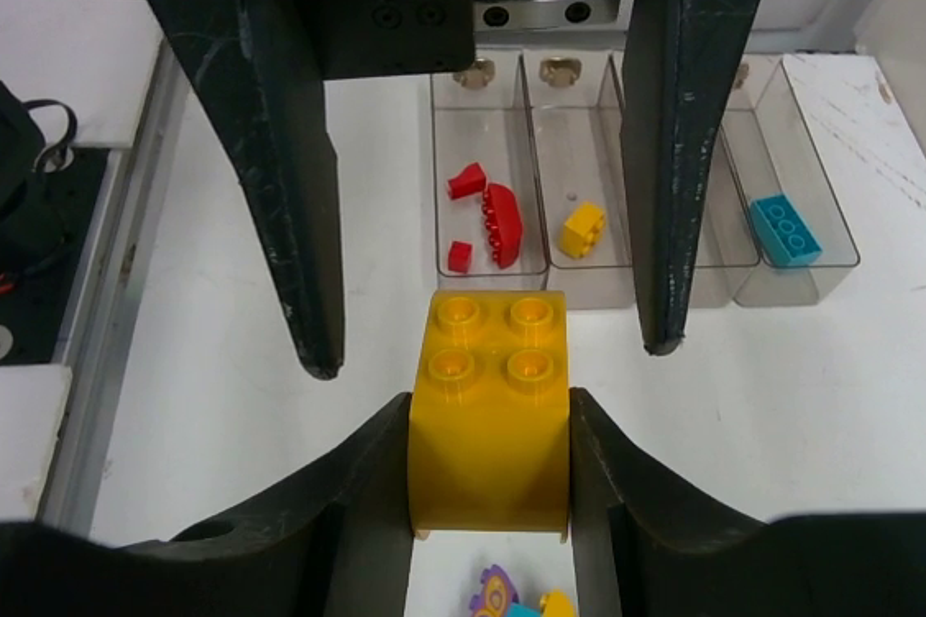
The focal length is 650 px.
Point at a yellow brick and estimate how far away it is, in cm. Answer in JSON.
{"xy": [490, 399], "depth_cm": 13.0}
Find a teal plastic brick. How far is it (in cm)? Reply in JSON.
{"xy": [788, 243], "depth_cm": 53.0}
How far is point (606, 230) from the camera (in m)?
0.55
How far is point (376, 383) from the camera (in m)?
0.46
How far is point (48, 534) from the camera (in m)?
0.04
